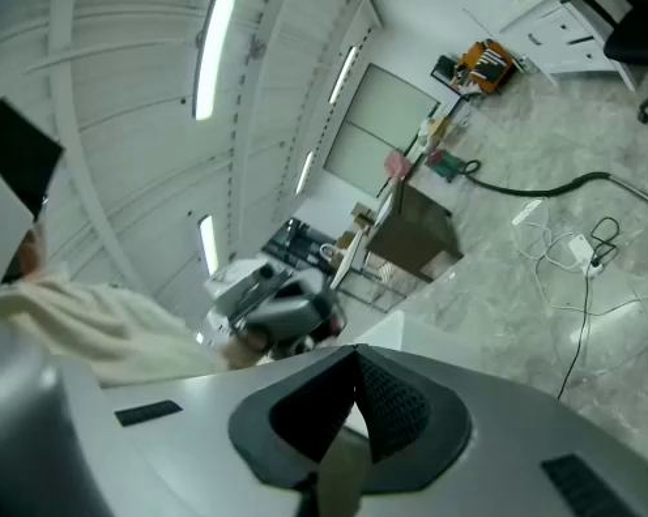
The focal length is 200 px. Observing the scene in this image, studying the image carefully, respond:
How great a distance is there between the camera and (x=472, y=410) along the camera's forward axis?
5.0 centimetres

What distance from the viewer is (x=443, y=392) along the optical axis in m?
0.058

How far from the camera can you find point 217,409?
0.216ft

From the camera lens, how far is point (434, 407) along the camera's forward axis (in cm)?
5.5

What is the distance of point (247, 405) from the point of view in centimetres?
6.4

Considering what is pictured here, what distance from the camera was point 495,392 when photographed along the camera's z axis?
5.0cm

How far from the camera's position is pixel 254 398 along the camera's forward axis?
6.5 cm
